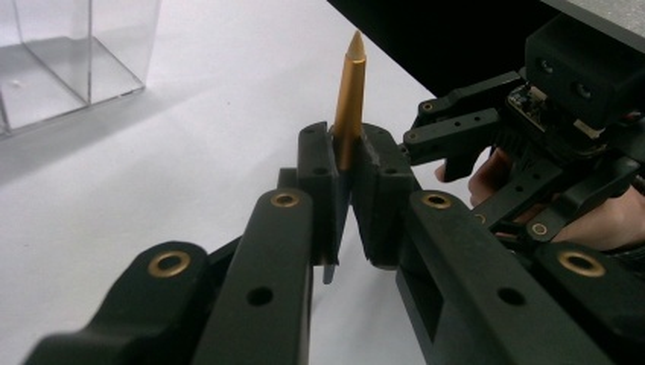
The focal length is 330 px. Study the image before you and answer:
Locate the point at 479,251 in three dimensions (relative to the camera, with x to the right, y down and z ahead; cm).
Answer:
(3.0, 1.3, 6.3)

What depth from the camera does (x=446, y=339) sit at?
0.206ft

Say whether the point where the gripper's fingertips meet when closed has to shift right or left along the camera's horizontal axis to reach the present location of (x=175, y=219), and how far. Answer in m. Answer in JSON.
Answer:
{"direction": "left", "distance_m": 0.089}

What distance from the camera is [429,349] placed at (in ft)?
0.23

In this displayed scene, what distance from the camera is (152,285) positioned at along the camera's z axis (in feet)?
0.19

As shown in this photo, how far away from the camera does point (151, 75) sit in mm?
239

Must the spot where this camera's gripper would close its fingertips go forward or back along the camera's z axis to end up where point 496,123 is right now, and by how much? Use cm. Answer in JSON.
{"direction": "forward", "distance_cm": 6.0}

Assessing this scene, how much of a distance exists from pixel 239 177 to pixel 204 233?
0.05 metres

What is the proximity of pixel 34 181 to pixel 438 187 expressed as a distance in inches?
12.91

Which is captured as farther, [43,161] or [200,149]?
[200,149]

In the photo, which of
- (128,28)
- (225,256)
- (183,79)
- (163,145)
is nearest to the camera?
(225,256)

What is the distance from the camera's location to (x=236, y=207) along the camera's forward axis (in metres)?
0.21

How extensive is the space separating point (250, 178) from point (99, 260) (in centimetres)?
10.1

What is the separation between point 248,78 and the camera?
293 millimetres

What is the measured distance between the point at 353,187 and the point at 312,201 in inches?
1.16

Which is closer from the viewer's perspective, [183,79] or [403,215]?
[403,215]

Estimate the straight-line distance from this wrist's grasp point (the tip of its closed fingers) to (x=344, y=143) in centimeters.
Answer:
0.8

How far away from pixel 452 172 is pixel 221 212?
0.507 ft

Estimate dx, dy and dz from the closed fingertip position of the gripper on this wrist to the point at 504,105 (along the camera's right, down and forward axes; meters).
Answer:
(0.091, -0.036, 0.066)

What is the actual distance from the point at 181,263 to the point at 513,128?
171 millimetres

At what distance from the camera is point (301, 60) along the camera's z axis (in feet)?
1.17

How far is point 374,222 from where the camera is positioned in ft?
0.29

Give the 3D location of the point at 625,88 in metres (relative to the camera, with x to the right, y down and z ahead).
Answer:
(0.120, -0.037, 0.130)

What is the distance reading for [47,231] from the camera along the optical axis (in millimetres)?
155

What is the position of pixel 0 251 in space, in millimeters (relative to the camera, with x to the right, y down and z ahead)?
(-139, 30, 142)

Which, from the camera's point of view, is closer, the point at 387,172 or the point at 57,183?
the point at 387,172

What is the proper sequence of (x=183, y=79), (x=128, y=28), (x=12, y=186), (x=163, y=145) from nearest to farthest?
(x=12, y=186), (x=128, y=28), (x=163, y=145), (x=183, y=79)
